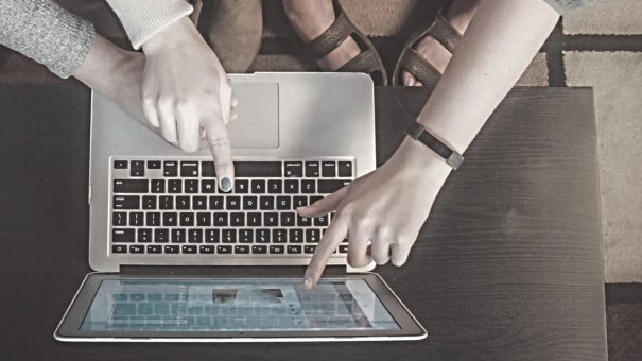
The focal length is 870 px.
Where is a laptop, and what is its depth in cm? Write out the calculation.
Position in the image: (236, 231)
Opposite edges: (54, 333), (372, 168)
Size in pixels = √((372 − 54)² + (333 − 168)²) = 358 px
Physical size ≈ 38.2 cm
Distance = focal length × physical size ÷ size in pixels = 870 × 38.2 ÷ 358 = 92.8 cm
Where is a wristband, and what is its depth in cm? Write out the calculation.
Position in the image: (435, 145)
Opposite edges: (410, 126), (460, 164)
Size in pixels = √((460 − 410)² + (164 − 126)²) = 63 px
Physical size ≈ 6.2 cm
Distance = focal length × physical size ÷ size in pixels = 870 × 6.2 ÷ 63 = 85.6 cm
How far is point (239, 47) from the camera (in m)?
1.351
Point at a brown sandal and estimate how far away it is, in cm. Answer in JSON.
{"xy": [434, 32], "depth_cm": 135.5}
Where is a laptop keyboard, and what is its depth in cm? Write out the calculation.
Position in the image: (217, 213)
Opposite edges: (113, 211), (352, 177)
Size in pixels = √((352 − 113)² + (211 − 177)²) = 241 px
Physical size ≈ 25.9 cm
Distance = focal length × physical size ÷ size in pixels = 870 × 25.9 ÷ 241 = 93.5 cm
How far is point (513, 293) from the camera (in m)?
0.920
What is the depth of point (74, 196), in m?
0.938
